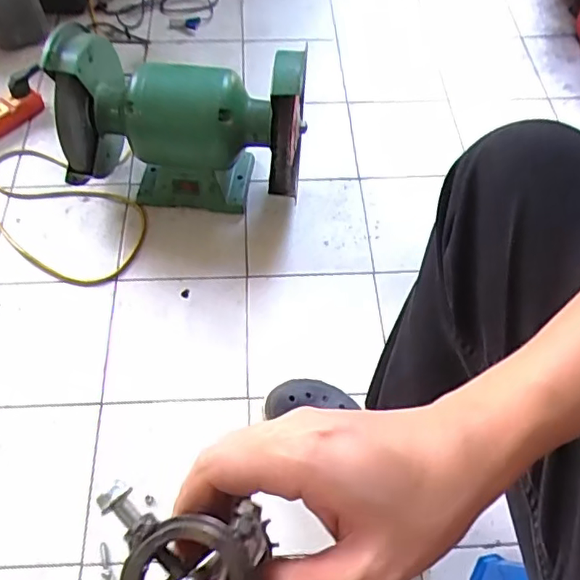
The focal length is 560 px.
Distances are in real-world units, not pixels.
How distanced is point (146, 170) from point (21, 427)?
0.45m

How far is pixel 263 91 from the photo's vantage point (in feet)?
3.97

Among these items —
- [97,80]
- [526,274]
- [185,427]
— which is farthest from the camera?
[97,80]

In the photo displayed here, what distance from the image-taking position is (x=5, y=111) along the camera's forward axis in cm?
101.7

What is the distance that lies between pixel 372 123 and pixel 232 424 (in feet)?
2.30

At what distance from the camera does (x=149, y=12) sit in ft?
4.00

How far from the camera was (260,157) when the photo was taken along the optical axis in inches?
38.29

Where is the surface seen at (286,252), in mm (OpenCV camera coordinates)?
(-6, -59, 891)

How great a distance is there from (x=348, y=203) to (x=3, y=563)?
27.39 inches

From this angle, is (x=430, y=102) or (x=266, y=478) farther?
(x=430, y=102)

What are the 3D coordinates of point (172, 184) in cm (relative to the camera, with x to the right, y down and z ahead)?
(-18.9, -16.9, 90.1)

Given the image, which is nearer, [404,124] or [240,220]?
[240,220]

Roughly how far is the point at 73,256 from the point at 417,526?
0.79 m

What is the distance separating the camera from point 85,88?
80.7cm

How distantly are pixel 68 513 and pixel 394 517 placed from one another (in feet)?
1.95

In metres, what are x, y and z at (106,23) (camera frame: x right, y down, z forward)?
(-0.391, -0.567, 1.198)

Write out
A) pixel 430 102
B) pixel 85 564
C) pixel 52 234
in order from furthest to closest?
pixel 430 102
pixel 52 234
pixel 85 564

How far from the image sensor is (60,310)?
834 mm

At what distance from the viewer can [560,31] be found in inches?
47.25

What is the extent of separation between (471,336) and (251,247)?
522 millimetres

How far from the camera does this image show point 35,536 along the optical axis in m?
0.67

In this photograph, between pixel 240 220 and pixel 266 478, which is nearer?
pixel 266 478

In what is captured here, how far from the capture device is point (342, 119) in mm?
1140
